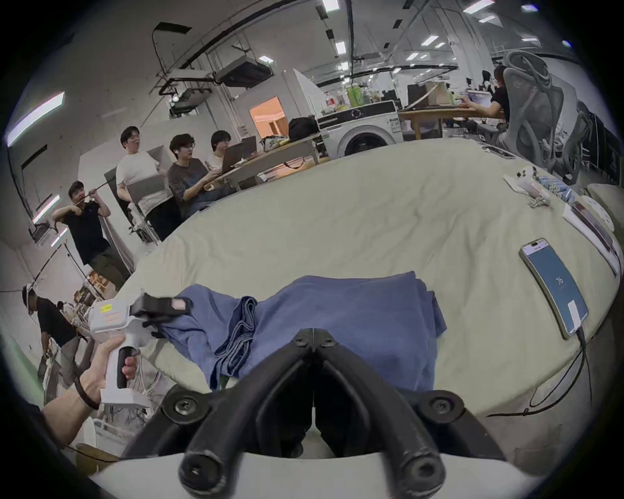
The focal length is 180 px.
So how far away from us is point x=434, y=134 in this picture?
1515 mm.
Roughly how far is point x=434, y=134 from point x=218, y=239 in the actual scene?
2324 mm.
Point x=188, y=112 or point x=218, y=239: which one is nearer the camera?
Point x=218, y=239.
